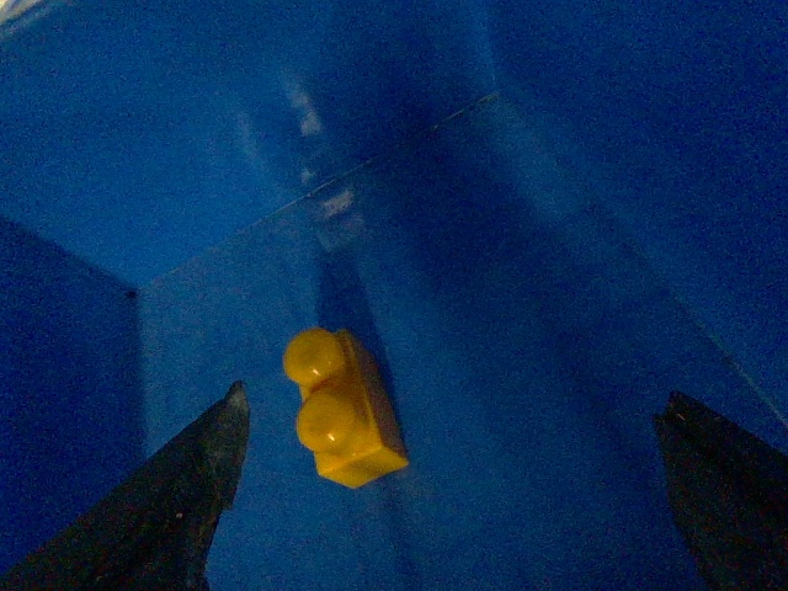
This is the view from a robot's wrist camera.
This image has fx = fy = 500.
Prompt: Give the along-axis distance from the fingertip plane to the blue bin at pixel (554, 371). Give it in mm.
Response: About 124 mm along the axis.

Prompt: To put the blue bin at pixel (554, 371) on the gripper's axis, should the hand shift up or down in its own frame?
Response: It's down.

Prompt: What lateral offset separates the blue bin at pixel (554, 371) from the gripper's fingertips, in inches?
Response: Around 2.7 in to the right.

